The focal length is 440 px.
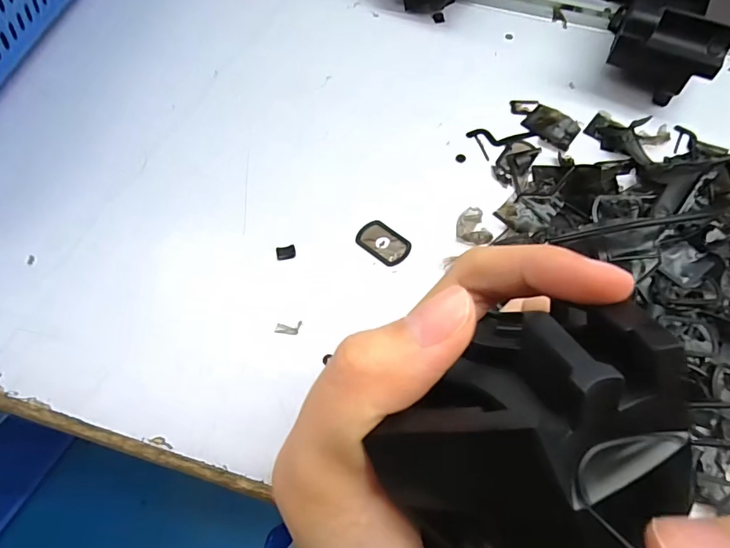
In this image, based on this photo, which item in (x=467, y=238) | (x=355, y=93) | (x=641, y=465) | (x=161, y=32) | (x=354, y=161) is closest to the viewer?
(x=641, y=465)

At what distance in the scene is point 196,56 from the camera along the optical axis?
26.4 cm

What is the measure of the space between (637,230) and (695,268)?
1.12 inches

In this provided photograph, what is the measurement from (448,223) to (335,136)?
79 millimetres

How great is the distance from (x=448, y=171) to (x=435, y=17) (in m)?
0.12

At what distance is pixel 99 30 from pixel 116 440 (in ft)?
0.78

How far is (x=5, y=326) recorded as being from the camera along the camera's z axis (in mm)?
184

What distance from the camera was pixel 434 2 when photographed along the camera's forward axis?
267 mm

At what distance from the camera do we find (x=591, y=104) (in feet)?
0.78

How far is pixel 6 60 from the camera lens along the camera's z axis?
23.5 centimetres

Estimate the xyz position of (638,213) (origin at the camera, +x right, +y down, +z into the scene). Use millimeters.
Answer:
(128, -28, 198)

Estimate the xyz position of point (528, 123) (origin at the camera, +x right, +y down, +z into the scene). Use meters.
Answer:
(0.089, -0.081, 0.232)

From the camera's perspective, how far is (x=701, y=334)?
6.60 inches

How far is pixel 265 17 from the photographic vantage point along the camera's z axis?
0.927ft

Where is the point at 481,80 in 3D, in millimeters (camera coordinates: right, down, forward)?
(68, -112, 251)

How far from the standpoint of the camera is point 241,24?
0.921ft

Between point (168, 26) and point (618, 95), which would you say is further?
point (168, 26)

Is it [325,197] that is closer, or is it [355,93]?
[325,197]

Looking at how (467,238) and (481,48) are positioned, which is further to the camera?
(481,48)

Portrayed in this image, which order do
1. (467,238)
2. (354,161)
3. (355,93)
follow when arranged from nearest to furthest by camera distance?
(467,238)
(354,161)
(355,93)

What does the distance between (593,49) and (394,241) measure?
18.3cm

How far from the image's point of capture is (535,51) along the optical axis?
0.26 metres

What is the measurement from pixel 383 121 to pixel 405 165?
0.109 ft
